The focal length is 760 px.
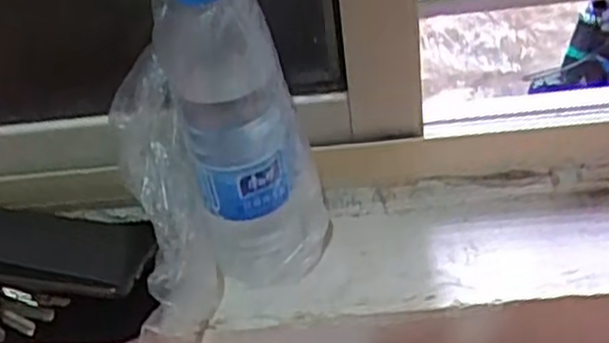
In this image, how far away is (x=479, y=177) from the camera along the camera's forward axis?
21.61 inches

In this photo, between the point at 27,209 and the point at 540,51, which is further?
the point at 540,51

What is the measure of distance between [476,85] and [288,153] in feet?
6.55

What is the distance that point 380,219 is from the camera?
1.859ft

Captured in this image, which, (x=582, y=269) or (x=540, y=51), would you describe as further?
(x=540, y=51)

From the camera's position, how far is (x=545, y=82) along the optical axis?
1356 millimetres

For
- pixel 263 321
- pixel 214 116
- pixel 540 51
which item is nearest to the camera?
pixel 214 116

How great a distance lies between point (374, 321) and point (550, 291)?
0.378 ft

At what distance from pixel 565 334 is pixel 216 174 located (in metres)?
0.26

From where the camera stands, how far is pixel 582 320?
50.0 cm

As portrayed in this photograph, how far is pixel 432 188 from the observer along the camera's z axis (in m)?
0.56

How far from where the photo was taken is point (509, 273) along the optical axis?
0.50m

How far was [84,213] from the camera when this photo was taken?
58.8 centimetres

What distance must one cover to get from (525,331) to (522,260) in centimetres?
4.7

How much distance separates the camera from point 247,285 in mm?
534

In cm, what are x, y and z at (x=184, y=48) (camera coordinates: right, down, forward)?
(-7.4, -7.5, 46.6)

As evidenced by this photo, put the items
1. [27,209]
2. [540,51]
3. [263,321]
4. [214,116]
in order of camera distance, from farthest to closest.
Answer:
[540,51], [27,209], [263,321], [214,116]

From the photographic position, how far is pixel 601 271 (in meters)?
0.50

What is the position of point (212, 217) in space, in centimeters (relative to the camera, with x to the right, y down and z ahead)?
(-6.0, 3.0, 50.1)

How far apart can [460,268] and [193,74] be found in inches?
8.66

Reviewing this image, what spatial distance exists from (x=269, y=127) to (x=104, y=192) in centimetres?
17.3

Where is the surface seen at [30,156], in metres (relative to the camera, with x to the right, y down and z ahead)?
(-0.203, -0.011, 0.568)
